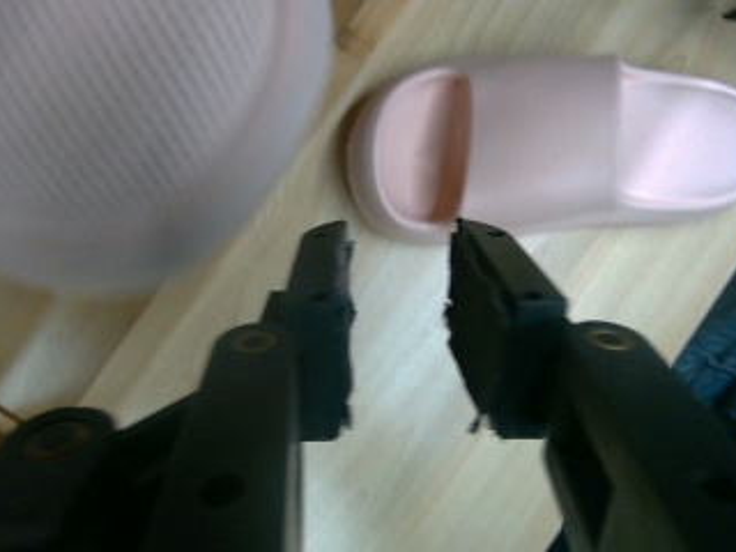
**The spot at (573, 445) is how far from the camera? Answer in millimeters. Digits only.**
78

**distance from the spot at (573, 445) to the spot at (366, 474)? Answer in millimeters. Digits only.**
251

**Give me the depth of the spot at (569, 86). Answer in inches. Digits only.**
9.7

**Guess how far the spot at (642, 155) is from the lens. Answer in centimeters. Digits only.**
29.4

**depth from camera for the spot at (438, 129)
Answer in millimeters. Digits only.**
272

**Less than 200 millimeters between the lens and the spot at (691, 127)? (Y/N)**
N

